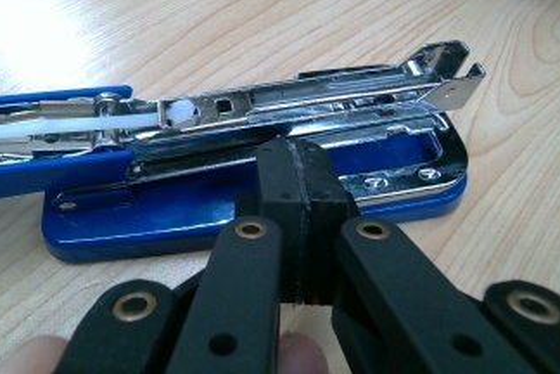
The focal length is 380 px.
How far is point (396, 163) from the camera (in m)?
0.119
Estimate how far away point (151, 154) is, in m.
0.102
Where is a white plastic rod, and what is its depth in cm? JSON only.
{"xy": [180, 111], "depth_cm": 10.1}
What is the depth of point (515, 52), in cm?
17.3
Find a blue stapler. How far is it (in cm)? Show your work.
Position in the image: (139, 165)
Endpoints: (178, 97), (196, 248)
Apparent size = √((196 − 178)² + (248 − 97)²) = 152 px
Real size ≈ 4.4 cm
Depth = focal length × real size ÷ apparent size = 380 × 4.4 ÷ 152 = 11.0 cm
